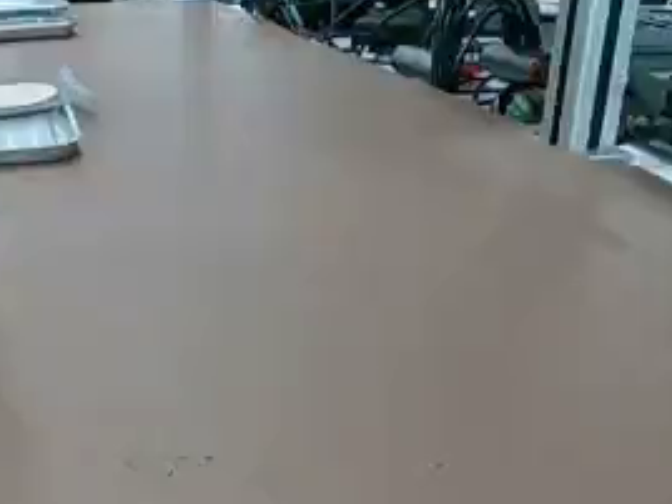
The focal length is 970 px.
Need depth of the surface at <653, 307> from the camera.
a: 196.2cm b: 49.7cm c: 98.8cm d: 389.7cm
b
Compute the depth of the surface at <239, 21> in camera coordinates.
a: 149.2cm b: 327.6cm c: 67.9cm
a
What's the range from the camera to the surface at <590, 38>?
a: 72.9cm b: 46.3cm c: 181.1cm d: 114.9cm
a
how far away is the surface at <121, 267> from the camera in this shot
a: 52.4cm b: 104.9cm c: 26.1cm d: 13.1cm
a
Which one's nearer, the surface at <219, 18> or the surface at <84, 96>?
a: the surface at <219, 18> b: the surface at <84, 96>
b
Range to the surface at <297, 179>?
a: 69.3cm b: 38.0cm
a
